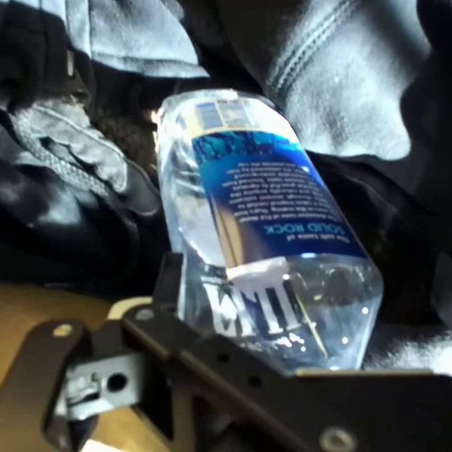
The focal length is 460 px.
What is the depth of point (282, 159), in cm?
17.3
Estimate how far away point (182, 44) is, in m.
0.230
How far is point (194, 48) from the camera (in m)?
0.232
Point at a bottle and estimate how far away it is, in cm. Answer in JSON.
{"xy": [282, 290], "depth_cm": 14.0}
